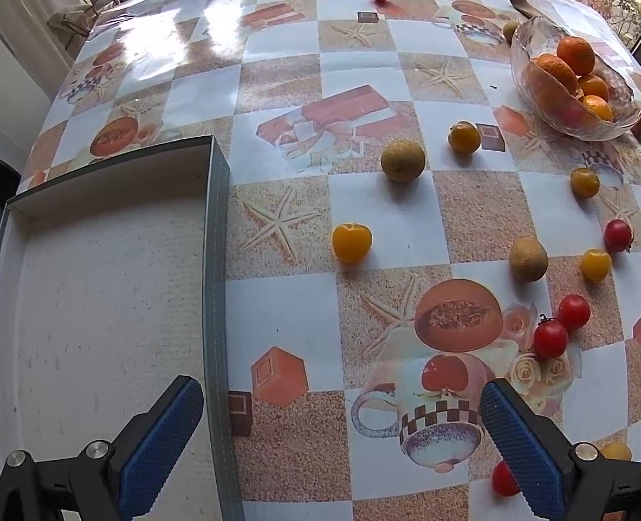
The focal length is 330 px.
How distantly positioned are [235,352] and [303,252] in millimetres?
67

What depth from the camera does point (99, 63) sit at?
28.8 centimetres

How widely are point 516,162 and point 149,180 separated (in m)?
0.26

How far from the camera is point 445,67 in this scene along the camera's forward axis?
0.768 feet

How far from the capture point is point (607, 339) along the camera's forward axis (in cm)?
15.7

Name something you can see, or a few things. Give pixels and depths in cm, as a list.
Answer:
- tablecloth (282, 74): 23.9 cm
- box (109, 291): 18.7 cm

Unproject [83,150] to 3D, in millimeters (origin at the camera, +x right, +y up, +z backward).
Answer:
(-216, 103, -237)

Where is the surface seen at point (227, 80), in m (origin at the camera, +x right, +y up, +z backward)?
(-0.078, 0.150, -0.242)

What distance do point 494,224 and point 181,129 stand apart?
0.23 metres

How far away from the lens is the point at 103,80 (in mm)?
271

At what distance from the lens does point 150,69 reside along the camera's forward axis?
262 millimetres

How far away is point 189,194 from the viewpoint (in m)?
0.21

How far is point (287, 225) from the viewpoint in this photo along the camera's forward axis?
196 mm

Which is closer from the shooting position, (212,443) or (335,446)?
(212,443)

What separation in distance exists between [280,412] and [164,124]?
22.8 centimetres

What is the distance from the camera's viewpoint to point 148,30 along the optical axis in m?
0.29

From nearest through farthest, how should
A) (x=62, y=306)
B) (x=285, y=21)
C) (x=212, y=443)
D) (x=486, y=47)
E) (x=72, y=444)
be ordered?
1. (x=212, y=443)
2. (x=72, y=444)
3. (x=62, y=306)
4. (x=486, y=47)
5. (x=285, y=21)
